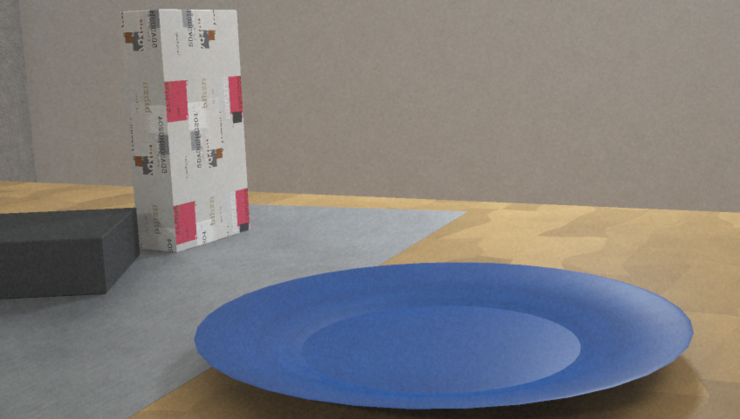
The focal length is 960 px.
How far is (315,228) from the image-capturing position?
805mm

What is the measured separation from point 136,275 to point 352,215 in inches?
9.80

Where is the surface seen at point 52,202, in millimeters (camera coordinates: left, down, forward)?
(330, -7, 998)

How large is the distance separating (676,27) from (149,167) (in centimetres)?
315.9

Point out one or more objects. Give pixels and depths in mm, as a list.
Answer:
- box (185, 126): 728 mm

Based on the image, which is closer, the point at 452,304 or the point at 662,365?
the point at 662,365

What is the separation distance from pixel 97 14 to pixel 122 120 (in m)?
0.51

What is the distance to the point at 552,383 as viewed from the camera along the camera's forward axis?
39.5 cm

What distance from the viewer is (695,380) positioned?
0.42 metres

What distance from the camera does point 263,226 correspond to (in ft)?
2.69

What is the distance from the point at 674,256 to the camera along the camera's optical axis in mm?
657

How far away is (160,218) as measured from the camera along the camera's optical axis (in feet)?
2.40

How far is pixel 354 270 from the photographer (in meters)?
0.58

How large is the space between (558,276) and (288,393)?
225mm

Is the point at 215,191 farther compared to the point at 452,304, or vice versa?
the point at 215,191

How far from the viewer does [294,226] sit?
0.82 meters

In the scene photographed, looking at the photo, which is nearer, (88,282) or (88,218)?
(88,282)

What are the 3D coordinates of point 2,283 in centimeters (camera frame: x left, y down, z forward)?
(23.3, 4.7, 60.8)
